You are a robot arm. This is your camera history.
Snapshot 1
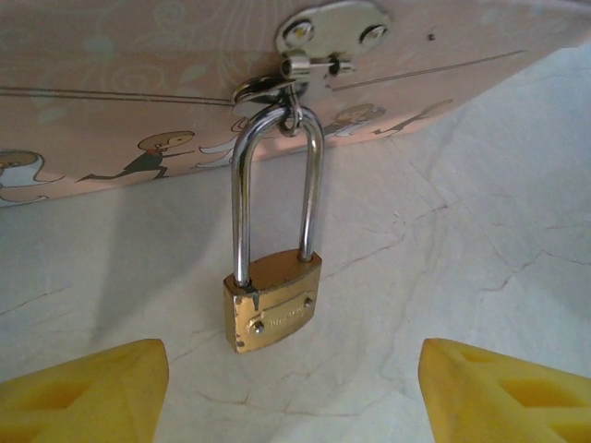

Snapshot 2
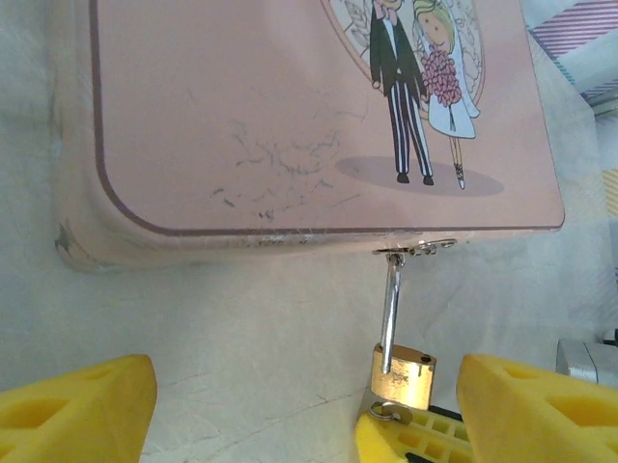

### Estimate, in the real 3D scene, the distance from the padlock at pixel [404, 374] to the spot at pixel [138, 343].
4.8 in

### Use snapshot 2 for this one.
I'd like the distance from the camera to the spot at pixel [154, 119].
3.2 in

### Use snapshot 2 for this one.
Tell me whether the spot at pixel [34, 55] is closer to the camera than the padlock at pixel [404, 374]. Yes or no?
yes

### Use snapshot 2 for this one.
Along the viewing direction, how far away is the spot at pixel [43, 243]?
5.2 in

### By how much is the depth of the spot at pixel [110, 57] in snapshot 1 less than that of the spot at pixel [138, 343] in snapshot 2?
3.8 in

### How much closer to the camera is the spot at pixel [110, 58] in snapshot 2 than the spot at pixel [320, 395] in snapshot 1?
1.9 in

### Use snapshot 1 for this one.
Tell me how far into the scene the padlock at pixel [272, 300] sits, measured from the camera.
4.0 in

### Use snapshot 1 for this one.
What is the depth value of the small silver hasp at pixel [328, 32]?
2.3 in

